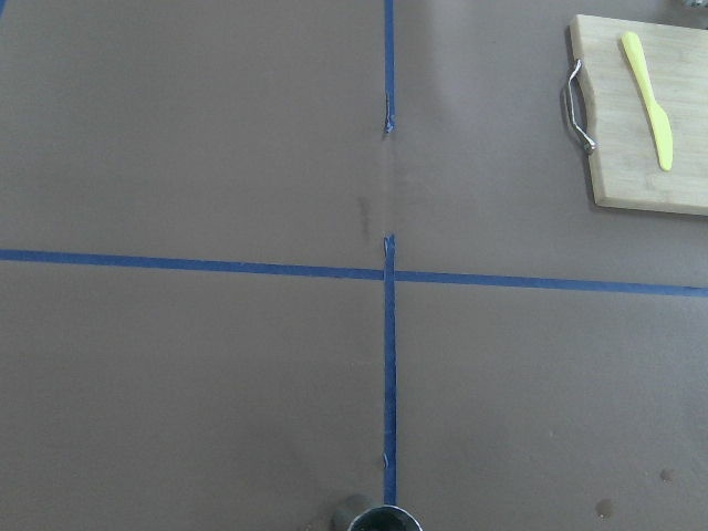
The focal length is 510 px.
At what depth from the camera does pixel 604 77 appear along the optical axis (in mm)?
558

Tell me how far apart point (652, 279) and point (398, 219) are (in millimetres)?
255

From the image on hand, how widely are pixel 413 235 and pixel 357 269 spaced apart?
0.211 feet

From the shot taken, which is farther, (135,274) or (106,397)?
(135,274)

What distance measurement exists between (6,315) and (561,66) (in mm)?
603

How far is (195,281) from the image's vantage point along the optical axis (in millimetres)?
446

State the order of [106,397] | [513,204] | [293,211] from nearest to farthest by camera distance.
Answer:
1. [106,397]
2. [293,211]
3. [513,204]

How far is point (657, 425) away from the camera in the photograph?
17.78 inches

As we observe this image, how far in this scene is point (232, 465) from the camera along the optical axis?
1.313 feet

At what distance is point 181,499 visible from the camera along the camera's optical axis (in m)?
0.388

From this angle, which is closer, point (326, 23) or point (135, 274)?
point (135, 274)

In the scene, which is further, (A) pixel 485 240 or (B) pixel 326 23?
(B) pixel 326 23

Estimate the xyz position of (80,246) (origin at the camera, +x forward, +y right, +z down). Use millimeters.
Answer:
(444, -237, -19)

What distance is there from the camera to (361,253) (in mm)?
473

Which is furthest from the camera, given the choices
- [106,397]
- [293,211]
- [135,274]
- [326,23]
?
[326,23]

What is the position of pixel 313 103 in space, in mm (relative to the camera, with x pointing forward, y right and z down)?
(523, -42, -168)

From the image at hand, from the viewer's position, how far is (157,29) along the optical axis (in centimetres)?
53.0

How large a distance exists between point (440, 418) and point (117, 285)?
11.62 inches

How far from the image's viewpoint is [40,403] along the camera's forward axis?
0.399m

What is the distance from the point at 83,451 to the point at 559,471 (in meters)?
0.380

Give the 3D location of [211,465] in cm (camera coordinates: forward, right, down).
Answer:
(39.8, -11.0, 15.2)

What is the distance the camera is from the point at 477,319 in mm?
466

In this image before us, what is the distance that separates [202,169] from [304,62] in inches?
6.40
